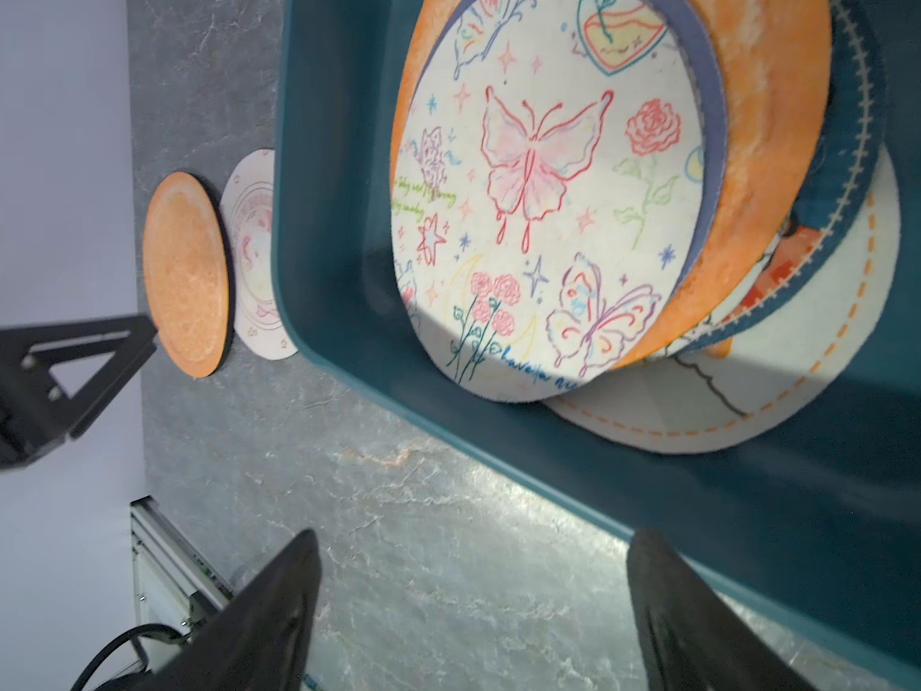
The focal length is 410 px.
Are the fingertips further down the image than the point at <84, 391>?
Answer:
Yep.
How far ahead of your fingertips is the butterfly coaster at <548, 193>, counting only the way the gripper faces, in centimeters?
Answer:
Close to 13.1 cm.
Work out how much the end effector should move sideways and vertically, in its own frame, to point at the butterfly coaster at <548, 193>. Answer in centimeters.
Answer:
Move 3.5 cm to the right and 5.6 cm up.
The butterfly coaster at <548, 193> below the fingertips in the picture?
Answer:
Nope.
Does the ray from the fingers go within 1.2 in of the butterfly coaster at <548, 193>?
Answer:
nope
